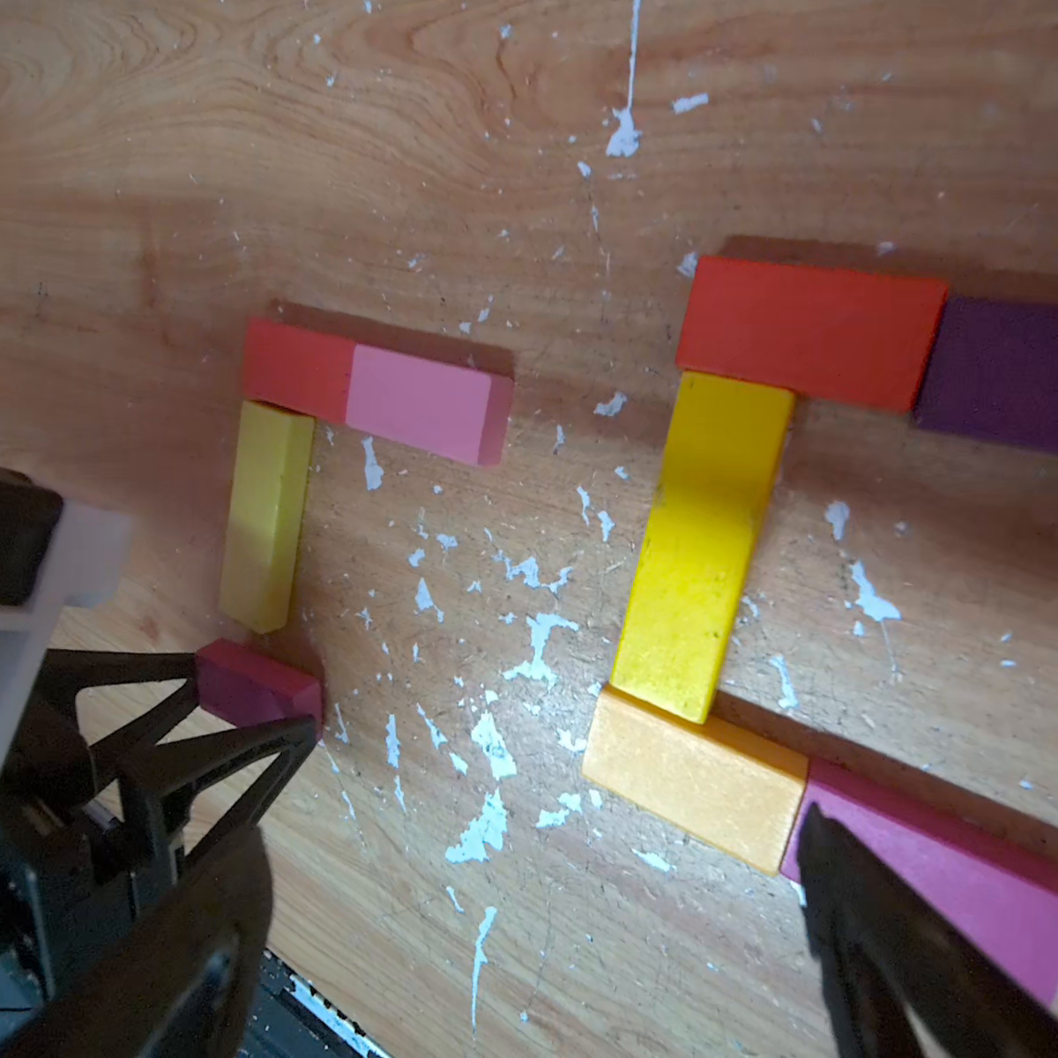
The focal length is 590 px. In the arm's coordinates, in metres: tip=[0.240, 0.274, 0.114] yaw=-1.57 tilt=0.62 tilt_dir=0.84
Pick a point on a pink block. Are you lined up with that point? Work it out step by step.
Pink block: pixel (427, 404)
Going straight down, the gripper lands at: (680, 687)
Error right in the picture ≈ -0.089 m
Error up in the picture ≈ 0.080 m
Picture right, in the arm's axes = (cos(yaw), sin(yaw)) = (cos(-1.57), sin(-1.57)) = (0.001, -1.000)
Picture up, in the arm's axes = (-sin(yaw), cos(yaw)) = (1.000, 0.001)
Move = error right · picture right + error up · picture up = -0.089 · (0.001, -1.000) + 0.080 · (1.000, 0.001) = (0.080, 0.089) m
Target = tip + move = (0.240, 0.274) + (0.080, 0.089) = (0.320, 0.363) m
Distance to move = √(0.080² + 0.089²) = 0.120 m
Lined up (within 0.02 m)? 0.120 ≥ 0.02, so no
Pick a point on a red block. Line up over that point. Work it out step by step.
Red block: pixel (293, 365)
Going straight down, the gripper lands at: (680, 687)
Error right in the picture ≈ -0.153 m
Error up in the picture ≈ 0.097 m
Picture right, in the arm's axes = (cos(yaw), sin(yaw)) = (cos(-1.57), sin(-1.57)) = (0.001, -1.000)
Picture up, in the arm's axes = (-sin(yaw), cos(yaw)) = (1.000, 0.001)
Move = error right · picture right + error up · picture up = -0.153 · (0.001, -1.000) + 0.097 · (1.000, 0.001) = (0.097, 0.153) m
Target = tip + move = (0.240, 0.274) + (0.097, 0.153) = (0.337, 0.427) m
Distance to move = √(0.097² + 0.153²) = 0.181 m
Lined up to begin with (within 0.02 m)? 0.181 ≥ 0.02, so no
